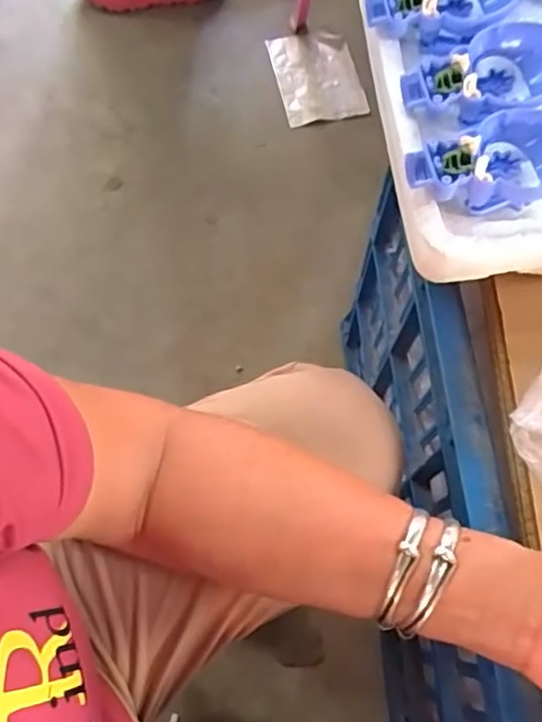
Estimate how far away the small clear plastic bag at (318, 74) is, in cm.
104.1
